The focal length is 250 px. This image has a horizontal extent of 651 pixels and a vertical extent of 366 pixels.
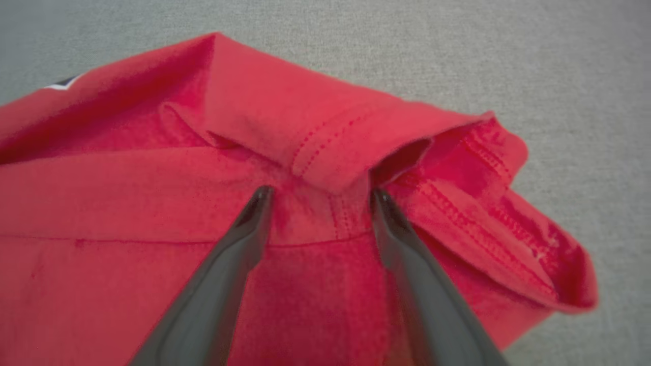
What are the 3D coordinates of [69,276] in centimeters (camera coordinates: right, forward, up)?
(-10.3, 9.5, -3.9)

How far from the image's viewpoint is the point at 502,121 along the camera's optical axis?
124 mm

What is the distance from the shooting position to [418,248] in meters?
0.075

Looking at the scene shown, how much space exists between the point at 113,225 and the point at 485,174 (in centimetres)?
15.1

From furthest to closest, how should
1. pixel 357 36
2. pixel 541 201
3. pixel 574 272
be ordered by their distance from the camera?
pixel 357 36 → pixel 541 201 → pixel 574 272

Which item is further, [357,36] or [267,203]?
[357,36]

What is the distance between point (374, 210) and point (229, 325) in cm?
6.1

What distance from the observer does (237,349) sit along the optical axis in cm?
9.0

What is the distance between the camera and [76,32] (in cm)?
15.9

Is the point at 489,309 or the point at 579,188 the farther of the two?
the point at 579,188

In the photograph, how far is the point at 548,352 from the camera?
0.294 ft

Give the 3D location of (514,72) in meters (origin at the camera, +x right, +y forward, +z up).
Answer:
(0.107, 0.136, 0.060)

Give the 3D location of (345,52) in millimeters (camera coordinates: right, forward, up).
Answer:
(12, 141, 73)

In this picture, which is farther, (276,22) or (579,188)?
(276,22)

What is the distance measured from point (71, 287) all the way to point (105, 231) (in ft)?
0.080

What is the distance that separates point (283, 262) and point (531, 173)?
0.393 feet

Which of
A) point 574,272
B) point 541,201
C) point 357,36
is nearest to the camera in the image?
point 574,272

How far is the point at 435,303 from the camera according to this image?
61 mm

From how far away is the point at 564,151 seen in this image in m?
0.118

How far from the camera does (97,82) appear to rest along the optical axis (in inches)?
3.96

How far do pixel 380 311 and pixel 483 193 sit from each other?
0.061 meters

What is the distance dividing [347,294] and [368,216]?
3.1 cm

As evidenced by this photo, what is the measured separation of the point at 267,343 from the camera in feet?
0.297
